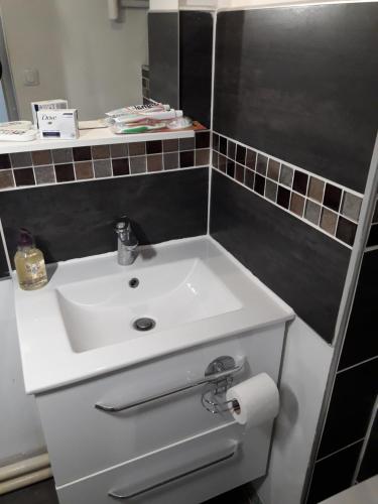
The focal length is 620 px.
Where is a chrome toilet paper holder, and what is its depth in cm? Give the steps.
Position in the image: (220, 385)
Edges: (215, 413), (227, 356)
Apparent size = sqrt((227 - 215)**2 + (413 - 356)**2) = 58 px
Real size ~ 13.5 cm
Distance from the camera = focal length * real size / apparent size = 620 * 13.5 / 58 = 144.3 cm
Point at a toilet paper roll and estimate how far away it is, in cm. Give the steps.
Position in the image: (254, 400)
Edges: (236, 420), (272, 380)
Apparent size = sqrt((272 - 236)**2 + (420 - 380)**2) = 54 px
Real size ~ 11.9 cm
Distance from the camera = focal length * real size / apparent size = 620 * 11.9 / 54 = 136.6 cm
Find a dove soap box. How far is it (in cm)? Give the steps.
Position in the image: (58, 123)
Edges: (38, 121), (78, 125)
Apparent size = sqrt((78 - 38)**2 + (125 - 121)**2) = 40 px
Real size ~ 9.0 cm
Distance from the camera = focal length * real size / apparent size = 620 * 9.0 / 40 = 139.5 cm
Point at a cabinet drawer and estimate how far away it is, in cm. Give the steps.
Position in the image: (150, 420)
Edges: (49, 449), (281, 344)
Apparent size = sqrt((281 - 49)**2 + (449 - 344)**2) = 255 px
Real size ~ 56.0 cm
Distance from the camera = focal length * real size / apparent size = 620 * 56.0 / 255 = 136.2 cm
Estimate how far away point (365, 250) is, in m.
1.196
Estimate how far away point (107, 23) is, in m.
1.483
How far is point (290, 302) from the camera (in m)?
1.422
